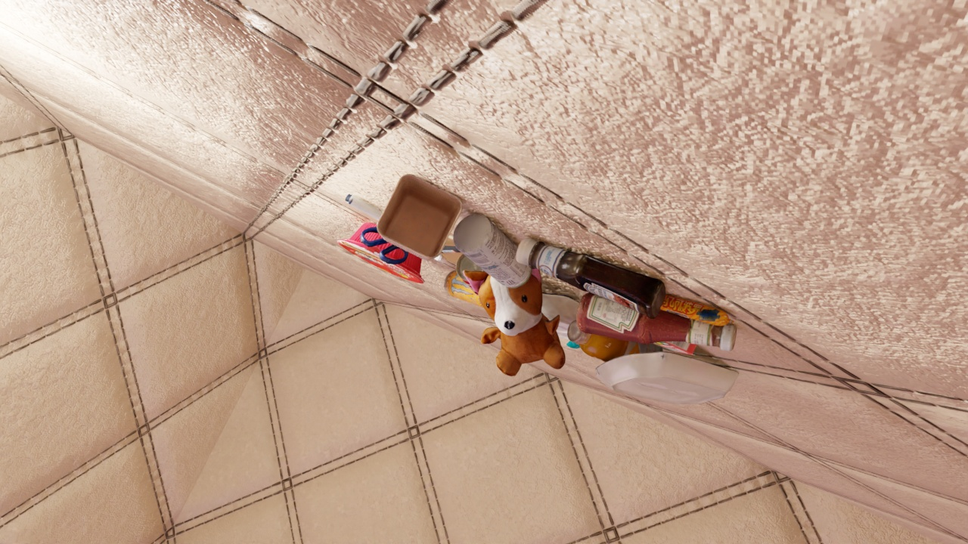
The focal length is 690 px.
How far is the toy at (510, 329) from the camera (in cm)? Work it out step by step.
Edges: (482, 271), (509, 376)
Physical span ~ 17.2 cm
Span in pixels = sqrt((509 - 482)**2 + (376 - 271)**2) = 108 px
Depth = focal length * physical span / span in pixels = 690 * 17.2 / 108 = 109.9 cm
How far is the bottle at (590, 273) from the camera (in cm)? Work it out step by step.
Edges: (519, 244), (663, 302)
Physical span ~ 19.9 cm
Span in pixels = sqrt((663 - 519)**2 + (302 - 244)**2) = 155 px
Depth = focal length * physical span / span in pixels = 690 * 19.9 / 155 = 88.6 cm
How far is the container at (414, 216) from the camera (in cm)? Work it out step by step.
Edges: (436, 185), (403, 249)
Physical span ~ 9.7 cm
Span in pixels = sqrt((436 - 403)**2 + (249 - 185)**2) = 72 px
Depth = focal length * physical span / span in pixels = 690 * 9.7 / 72 = 93.0 cm
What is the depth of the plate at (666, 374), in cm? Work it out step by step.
Edges: (596, 368), (730, 389)
Physical span ~ 22.9 cm
Span in pixels = sqrt((730 - 596)**2 + (389 - 368)**2) = 136 px
Depth = focal length * physical span / span in pixels = 690 * 22.9 / 136 = 116.2 cm
